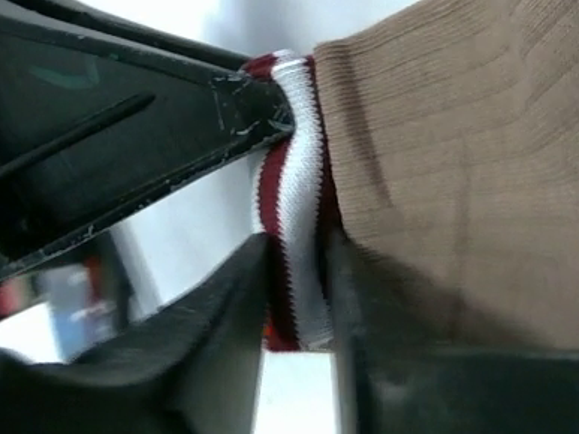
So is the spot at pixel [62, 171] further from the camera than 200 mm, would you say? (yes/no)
No

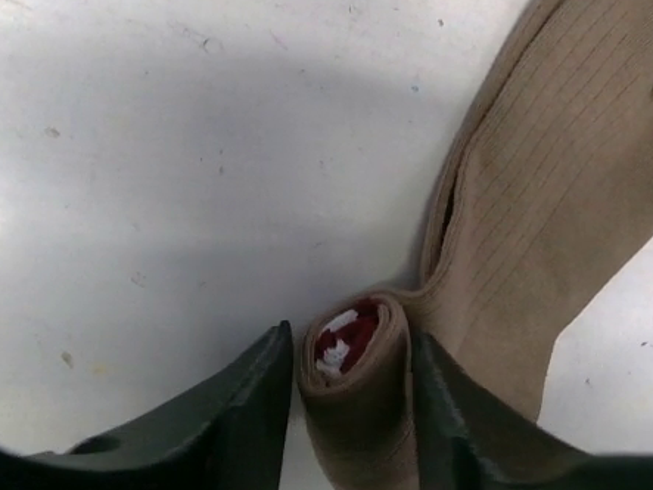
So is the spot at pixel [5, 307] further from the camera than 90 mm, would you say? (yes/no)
Yes

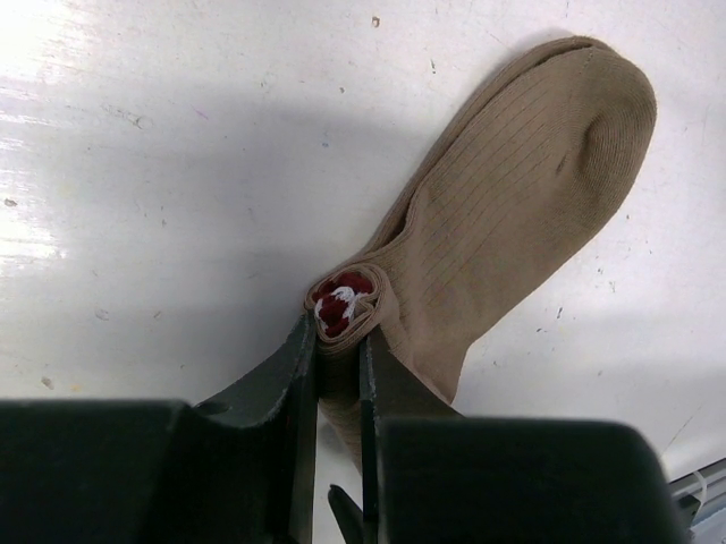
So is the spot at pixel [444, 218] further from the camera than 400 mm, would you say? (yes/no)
No

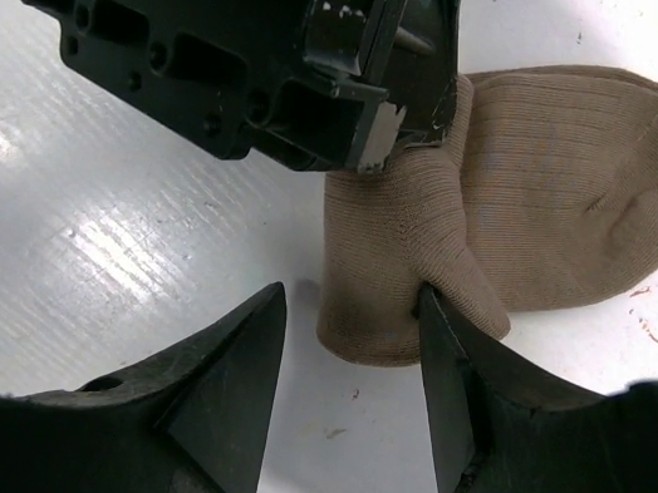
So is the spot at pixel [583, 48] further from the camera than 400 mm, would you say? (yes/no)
No

